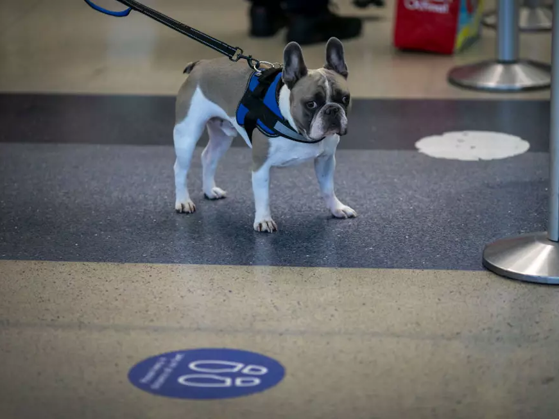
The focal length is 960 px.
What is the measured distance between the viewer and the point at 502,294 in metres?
3.30

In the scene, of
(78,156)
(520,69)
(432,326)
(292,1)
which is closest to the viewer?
(432,326)

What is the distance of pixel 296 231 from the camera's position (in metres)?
3.98

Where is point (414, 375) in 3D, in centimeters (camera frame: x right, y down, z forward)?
(39, 48, 275)

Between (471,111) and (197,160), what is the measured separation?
5.84 ft

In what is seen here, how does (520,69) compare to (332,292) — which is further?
(520,69)

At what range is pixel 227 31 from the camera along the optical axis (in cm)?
822

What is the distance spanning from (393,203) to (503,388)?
5.64 feet

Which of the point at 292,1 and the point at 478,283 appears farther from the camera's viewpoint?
the point at 292,1

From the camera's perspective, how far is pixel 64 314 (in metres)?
3.24

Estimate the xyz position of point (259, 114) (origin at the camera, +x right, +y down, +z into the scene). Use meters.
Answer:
(-0.08, -0.37, 3.76)

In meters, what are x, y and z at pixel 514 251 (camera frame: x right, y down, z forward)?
(0.87, 0.16, 3.55)

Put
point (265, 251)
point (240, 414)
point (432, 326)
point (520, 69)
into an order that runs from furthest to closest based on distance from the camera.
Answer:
point (520, 69) → point (265, 251) → point (432, 326) → point (240, 414)

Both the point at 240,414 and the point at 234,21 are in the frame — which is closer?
the point at 240,414

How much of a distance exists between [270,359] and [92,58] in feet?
16.5

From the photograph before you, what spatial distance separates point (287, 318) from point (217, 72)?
125 cm

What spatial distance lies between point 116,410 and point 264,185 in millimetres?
1488

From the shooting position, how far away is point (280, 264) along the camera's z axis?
3643 mm

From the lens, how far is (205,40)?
3811mm

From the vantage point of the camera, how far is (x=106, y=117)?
591 cm

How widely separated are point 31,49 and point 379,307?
536 cm

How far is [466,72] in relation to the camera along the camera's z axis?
657 cm

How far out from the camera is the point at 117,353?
295 cm
